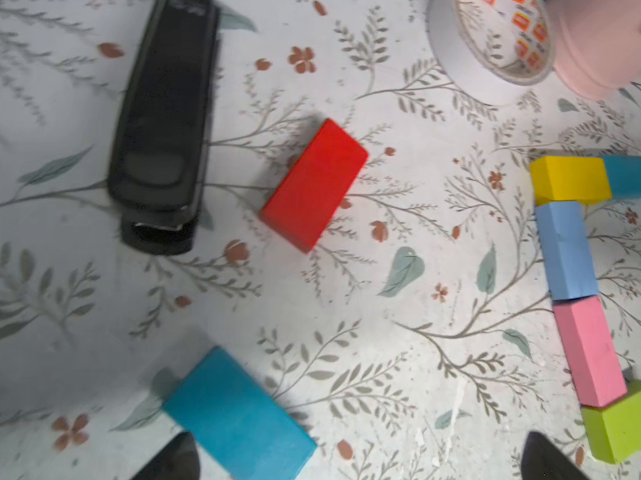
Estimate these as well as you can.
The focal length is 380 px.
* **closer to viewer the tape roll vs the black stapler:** The black stapler
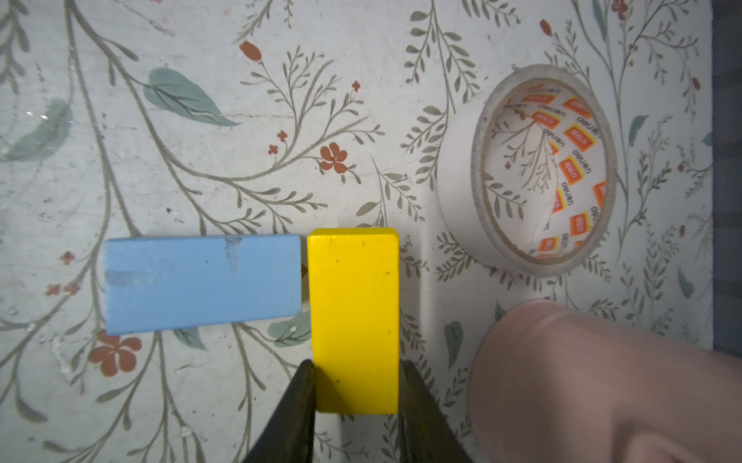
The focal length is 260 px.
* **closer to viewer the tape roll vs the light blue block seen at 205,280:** The light blue block
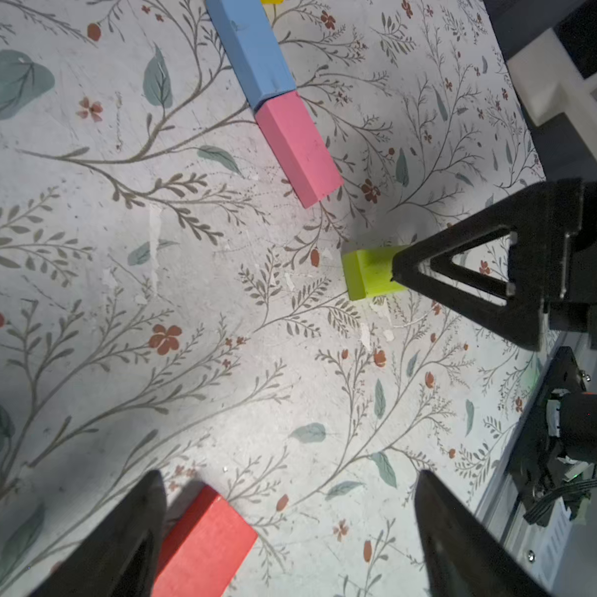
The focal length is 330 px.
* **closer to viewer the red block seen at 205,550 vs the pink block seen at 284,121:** The red block
